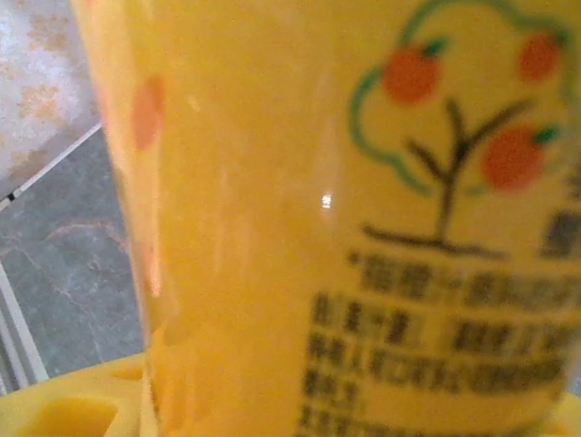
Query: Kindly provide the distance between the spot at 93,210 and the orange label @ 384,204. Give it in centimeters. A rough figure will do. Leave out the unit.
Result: 54
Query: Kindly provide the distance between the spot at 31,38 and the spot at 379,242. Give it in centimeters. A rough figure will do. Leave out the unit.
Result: 66
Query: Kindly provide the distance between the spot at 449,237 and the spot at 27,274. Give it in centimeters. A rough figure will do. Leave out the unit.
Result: 56
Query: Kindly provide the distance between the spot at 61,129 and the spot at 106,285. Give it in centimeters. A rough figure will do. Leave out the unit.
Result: 30
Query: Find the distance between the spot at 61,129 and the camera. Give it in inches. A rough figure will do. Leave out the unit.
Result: 26
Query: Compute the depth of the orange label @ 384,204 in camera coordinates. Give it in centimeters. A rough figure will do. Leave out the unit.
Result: 4
